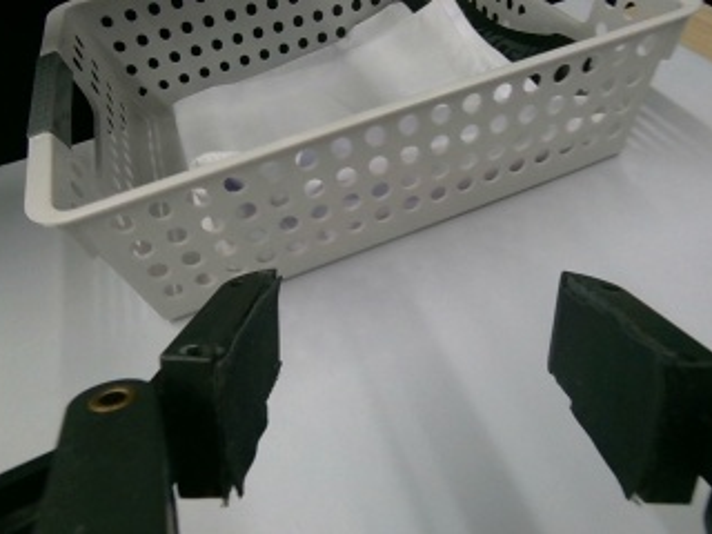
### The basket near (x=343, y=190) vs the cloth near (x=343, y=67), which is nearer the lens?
the basket

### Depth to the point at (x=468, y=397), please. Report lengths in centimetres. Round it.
20 cm

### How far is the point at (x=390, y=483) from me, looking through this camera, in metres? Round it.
0.18 m

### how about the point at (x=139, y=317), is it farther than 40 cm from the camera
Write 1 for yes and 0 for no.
0

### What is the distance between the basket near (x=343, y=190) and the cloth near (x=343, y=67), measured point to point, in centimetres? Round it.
18 cm

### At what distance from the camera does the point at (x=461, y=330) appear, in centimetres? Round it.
22 cm

